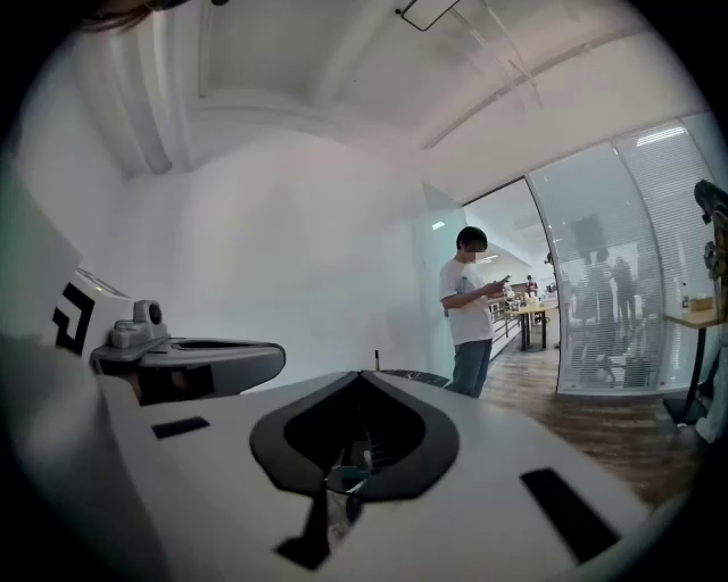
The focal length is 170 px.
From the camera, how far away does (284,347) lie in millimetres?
848

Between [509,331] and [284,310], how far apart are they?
4.24m

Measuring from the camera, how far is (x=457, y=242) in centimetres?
118.9

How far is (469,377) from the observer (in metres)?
1.05

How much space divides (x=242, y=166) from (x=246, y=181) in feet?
0.43

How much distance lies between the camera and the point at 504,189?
1526 mm

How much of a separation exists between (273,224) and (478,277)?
4.646 feet

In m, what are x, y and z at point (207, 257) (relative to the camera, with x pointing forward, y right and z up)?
(0.702, -0.813, 0.164)

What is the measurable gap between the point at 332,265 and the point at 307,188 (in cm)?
56.0

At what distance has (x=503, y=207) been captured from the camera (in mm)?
1655

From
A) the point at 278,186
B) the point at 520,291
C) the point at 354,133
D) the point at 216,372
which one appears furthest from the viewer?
the point at 520,291

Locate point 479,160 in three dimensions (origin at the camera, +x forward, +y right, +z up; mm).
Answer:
(1603, 1435, 1601)

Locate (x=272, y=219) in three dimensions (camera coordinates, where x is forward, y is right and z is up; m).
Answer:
(0.893, -0.535, 0.404)

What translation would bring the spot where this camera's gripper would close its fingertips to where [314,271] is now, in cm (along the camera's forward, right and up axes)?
(88.0, -28.6, 15.9)

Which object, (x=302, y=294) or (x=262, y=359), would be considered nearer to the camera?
(x=262, y=359)

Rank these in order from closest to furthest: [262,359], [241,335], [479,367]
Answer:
1. [262,359]
2. [241,335]
3. [479,367]

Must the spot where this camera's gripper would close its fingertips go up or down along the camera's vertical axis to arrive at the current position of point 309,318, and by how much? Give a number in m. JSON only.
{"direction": "down", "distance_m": 0.116}

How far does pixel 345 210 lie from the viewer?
1.14 metres

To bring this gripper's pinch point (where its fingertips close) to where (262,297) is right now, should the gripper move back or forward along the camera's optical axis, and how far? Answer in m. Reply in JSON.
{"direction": "forward", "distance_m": 0.722}

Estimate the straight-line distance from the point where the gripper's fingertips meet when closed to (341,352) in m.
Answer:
0.96

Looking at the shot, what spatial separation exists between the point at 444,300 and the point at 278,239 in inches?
44.42

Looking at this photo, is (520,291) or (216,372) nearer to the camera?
(216,372)

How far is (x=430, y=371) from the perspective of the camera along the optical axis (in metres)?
1.36

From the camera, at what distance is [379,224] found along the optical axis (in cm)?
127.3

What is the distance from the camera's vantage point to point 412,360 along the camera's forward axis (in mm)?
1275

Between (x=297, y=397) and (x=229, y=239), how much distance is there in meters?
1.04

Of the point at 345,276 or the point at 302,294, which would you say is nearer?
the point at 302,294
